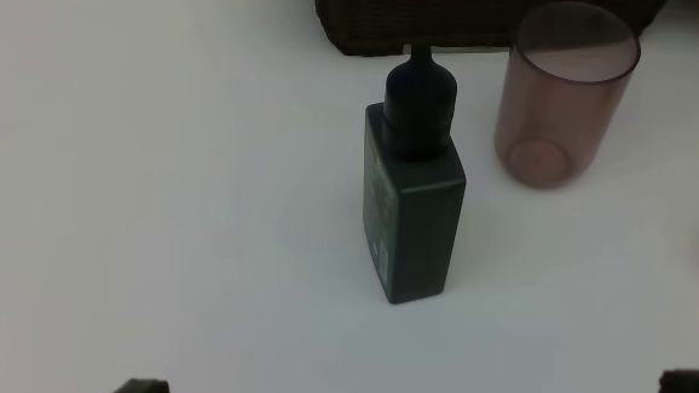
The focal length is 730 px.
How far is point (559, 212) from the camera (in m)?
0.457
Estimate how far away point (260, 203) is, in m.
0.450
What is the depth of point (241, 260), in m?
0.424
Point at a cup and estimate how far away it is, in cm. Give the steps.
Pixel: (562, 94)
Endpoints: (515, 179), (596, 6)
Size in pixels = sqrt((596 - 515)^2 + (179 - 6)^2) = 191 px
True size: about 11.2 cm
Distance = focal length * true size / size in pixels = 730 * 11.2 / 191 = 42.8 cm
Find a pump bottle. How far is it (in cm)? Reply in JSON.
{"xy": [415, 197], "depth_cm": 33.5}
